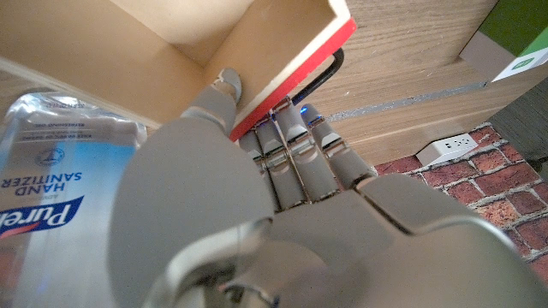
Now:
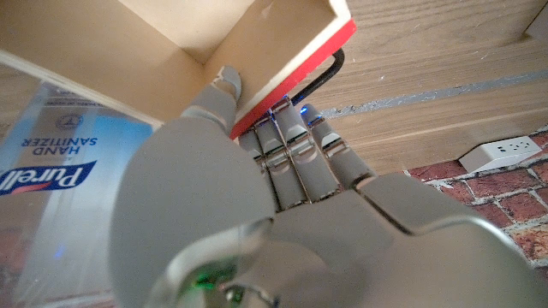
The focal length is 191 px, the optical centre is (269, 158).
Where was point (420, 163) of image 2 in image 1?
[385, 160]
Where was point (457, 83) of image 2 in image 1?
[410, 95]
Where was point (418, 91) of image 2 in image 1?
[378, 102]
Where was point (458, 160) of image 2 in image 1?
[415, 155]
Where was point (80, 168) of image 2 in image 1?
[68, 205]
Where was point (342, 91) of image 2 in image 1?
[314, 104]
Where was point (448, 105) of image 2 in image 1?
[404, 112]
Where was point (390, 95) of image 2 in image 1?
[355, 106]
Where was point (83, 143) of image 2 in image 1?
[67, 178]
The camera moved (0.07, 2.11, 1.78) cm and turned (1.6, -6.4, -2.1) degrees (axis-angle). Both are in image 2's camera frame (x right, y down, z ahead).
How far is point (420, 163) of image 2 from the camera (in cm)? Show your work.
In image 1: (385, 160)
Lens distortion: small
Corrected for the turn = (385, 160) rotated by (-1.6, 6.4, 2.1) degrees = (416, 171)
Shift in y = 171 - 163 = 8 px, too small to triangulate
Depth: about 51.4 cm
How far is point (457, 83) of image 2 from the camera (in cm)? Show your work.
In image 1: (410, 95)
Lens distortion: small, but non-square pixels can throw off triangulation
Depth: about 29.0 cm
